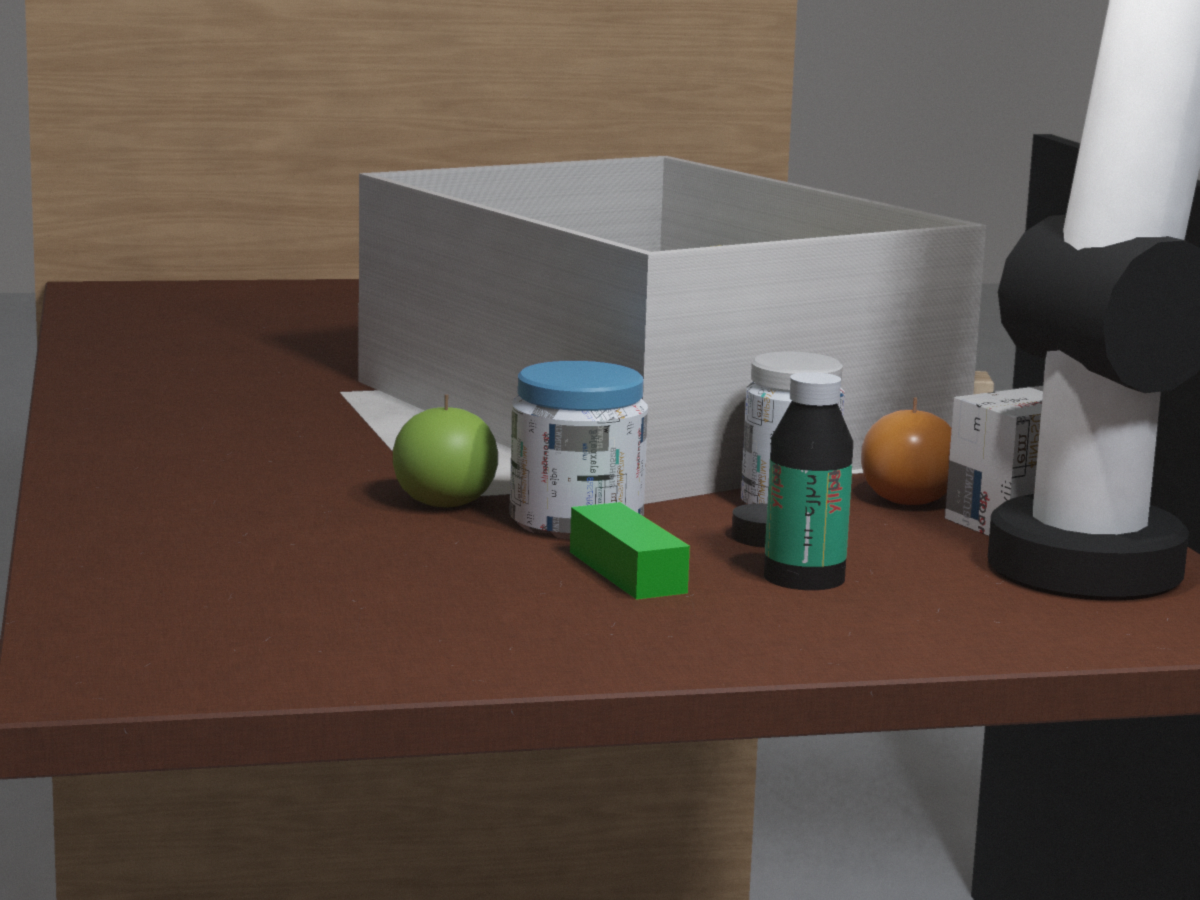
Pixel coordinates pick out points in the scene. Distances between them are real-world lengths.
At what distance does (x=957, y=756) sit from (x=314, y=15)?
1.418 meters

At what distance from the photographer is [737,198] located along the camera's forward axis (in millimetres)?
1844

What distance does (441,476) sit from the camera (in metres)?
1.441

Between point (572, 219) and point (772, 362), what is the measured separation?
0.461 meters

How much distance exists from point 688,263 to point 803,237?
12.90 inches

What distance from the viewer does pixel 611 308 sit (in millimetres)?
1494

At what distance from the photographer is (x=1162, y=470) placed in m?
2.105

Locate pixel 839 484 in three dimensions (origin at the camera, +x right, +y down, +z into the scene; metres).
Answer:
(0.142, 0.020, 1.320)

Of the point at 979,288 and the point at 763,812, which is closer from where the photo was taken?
the point at 979,288

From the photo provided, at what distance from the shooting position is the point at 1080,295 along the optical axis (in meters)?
1.297

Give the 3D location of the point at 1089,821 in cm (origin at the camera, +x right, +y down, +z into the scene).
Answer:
(50.3, 38.1, 228.4)

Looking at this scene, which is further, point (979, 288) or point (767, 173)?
point (767, 173)

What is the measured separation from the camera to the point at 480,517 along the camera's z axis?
145.6 centimetres

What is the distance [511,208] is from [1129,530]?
2.247 feet

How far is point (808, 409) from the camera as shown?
1.314 metres

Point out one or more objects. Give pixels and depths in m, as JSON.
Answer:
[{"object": "jar", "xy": [576, 442], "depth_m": 1.393}, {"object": "bottle", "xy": [809, 488], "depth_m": 1.315}]

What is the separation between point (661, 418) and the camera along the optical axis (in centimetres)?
148.8

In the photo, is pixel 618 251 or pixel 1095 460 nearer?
pixel 1095 460
